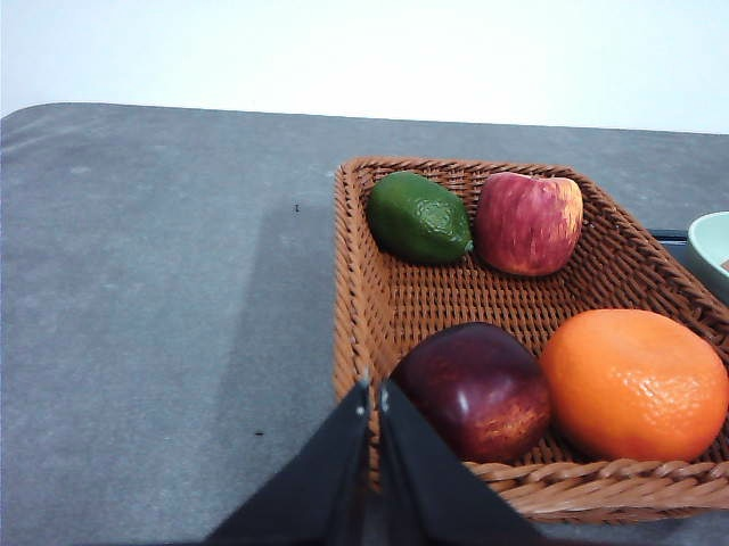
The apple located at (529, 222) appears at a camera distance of 13 inches.
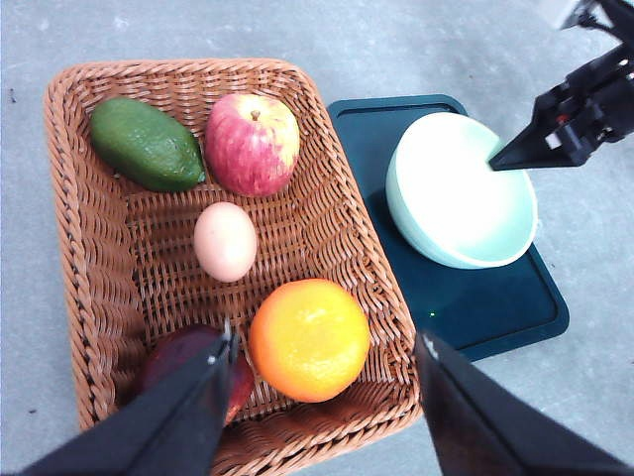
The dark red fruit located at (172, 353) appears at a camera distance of 10 inches.
